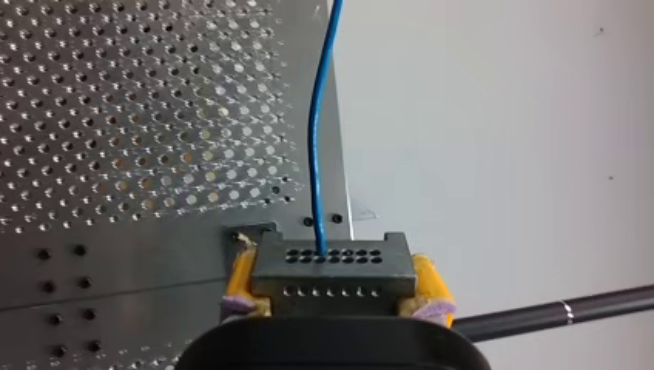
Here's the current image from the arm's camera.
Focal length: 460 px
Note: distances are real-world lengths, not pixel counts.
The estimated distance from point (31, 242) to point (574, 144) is one hundred nineteen centimetres.
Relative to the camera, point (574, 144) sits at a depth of one hundred eighteen centimetres.
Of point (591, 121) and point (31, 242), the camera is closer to point (31, 242).
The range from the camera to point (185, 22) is forty-three centimetres.
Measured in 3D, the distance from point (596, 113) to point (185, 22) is one hundred thirteen centimetres.
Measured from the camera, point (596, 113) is one hundred twenty-one centimetres away.
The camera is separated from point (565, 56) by one hundred twenty centimetres.
